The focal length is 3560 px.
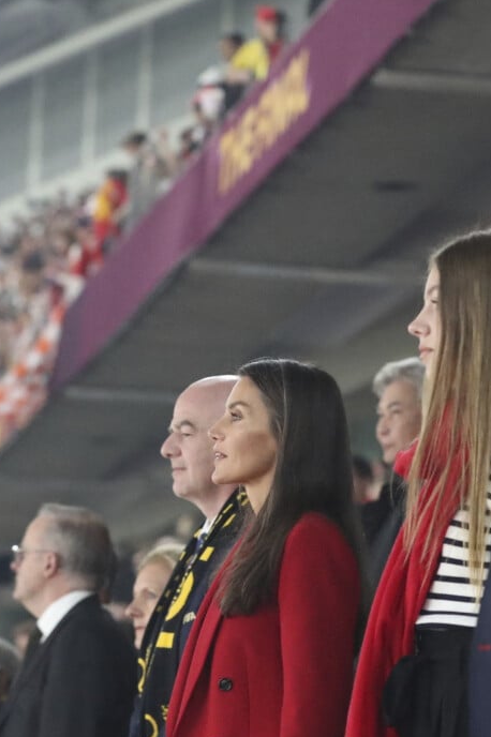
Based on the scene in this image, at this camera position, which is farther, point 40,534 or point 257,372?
point 40,534

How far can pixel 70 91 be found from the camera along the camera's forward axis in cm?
4981

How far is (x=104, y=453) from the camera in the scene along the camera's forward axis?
99.4 feet

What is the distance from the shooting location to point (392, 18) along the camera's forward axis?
42.4 feet

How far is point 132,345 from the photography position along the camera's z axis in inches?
931

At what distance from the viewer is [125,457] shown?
102ft

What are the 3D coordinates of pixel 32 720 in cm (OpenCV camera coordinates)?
(-54, 90, 910)

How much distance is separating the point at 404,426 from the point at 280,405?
2428 mm

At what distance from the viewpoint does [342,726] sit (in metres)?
6.27

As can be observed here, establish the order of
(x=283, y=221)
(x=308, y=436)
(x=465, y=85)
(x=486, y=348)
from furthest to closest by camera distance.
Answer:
(x=283, y=221), (x=465, y=85), (x=308, y=436), (x=486, y=348)

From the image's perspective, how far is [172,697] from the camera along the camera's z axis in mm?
6758

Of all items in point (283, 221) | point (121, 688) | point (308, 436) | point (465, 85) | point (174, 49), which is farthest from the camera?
point (174, 49)

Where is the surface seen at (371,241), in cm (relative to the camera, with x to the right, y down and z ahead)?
(68, -68, 1906)

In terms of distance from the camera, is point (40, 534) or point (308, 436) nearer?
point (308, 436)

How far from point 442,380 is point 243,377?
4.88ft

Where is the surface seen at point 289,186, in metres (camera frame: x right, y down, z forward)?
(0.21, -0.86, 16.91)

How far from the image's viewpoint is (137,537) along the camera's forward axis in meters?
34.6

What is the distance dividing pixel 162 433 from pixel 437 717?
24.1 meters

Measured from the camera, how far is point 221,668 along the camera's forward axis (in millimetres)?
6520

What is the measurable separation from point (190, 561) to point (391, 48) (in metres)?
5.55

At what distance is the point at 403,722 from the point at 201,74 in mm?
37701

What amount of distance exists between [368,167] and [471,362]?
1088 cm

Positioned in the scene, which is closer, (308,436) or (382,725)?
(382,725)
